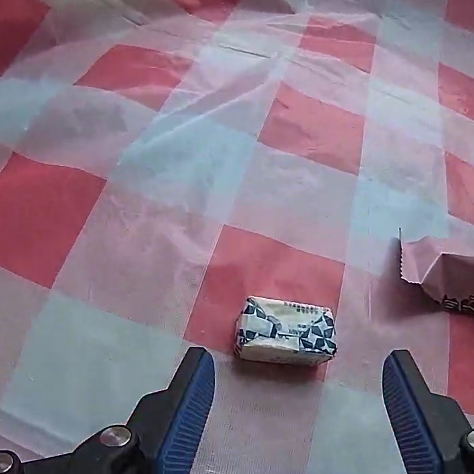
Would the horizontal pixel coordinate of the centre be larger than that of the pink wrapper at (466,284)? No.
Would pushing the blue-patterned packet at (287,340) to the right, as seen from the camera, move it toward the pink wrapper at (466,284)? Yes.
